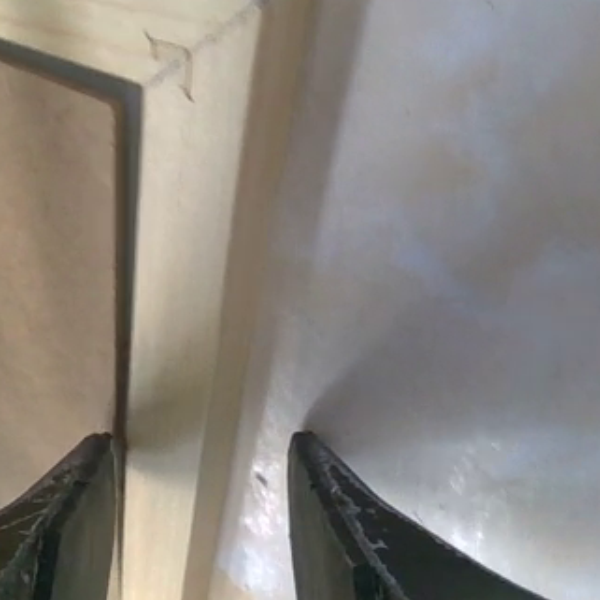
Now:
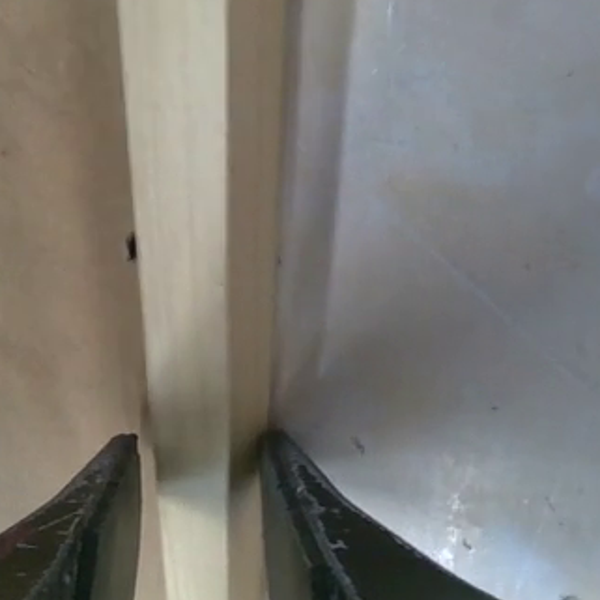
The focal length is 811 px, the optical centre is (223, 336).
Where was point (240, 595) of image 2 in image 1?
out of view
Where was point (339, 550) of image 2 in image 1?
on the gripper
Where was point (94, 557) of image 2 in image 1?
on the gripper
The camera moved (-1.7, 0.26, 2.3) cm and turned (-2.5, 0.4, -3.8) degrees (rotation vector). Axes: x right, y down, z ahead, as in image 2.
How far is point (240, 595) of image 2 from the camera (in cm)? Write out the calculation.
Match in image 1: out of view, so can't triangulate
Depth by eye ≈ 16.7 cm
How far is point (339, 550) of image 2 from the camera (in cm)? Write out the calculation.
Match in image 1: it moves with the camera, so can't triangulate
Depth by eye ≈ 9.1 cm
